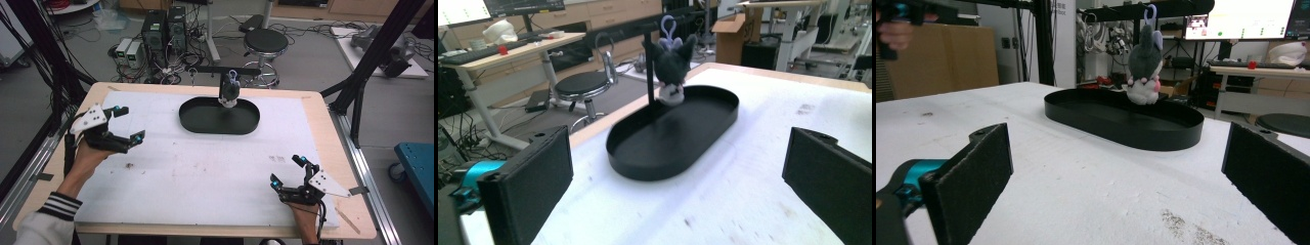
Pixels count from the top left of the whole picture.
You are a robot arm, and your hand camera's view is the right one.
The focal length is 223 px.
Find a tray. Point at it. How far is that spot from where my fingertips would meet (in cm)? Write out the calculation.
Where the fingertips would meet: at (1110, 135), depth ≈ 11.2 cm
Tray: at (1132, 134), depth ≈ 29.2 cm
Ahead = object depth - fingertip depth = 29.2 - 11.2 = 18.0 cm
Right of the fingertips ≈ 4.3 cm
Down from the fingertips ≈ 0.9 cm
Straight-line distance = sqrt(ahead^2 + right^2 + down^2) = sqrt(18.0^2 + 4.3^2 + 0.9^2) = 18.5 cm
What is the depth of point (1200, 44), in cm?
282.8
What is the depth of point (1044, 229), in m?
0.167
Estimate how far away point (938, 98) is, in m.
0.535
